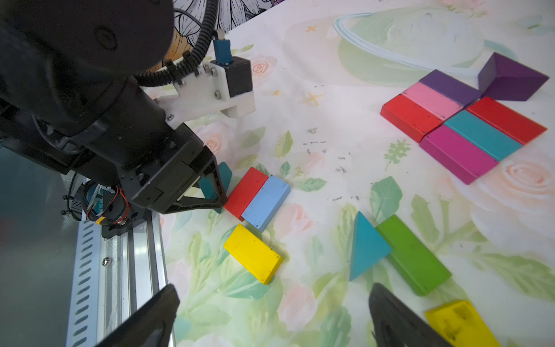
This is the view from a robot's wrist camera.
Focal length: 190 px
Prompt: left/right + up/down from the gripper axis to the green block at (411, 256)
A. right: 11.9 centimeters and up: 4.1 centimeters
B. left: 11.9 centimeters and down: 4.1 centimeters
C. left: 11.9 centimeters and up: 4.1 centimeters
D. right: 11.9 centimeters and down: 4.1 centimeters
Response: D.

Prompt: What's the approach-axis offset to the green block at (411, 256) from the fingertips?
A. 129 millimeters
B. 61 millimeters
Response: B.

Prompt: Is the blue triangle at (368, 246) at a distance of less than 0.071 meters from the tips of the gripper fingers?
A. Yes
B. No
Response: B.

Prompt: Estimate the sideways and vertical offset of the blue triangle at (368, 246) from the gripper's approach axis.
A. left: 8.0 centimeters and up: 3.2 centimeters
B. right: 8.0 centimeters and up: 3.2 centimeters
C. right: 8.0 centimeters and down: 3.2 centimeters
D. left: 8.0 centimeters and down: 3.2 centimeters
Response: C.

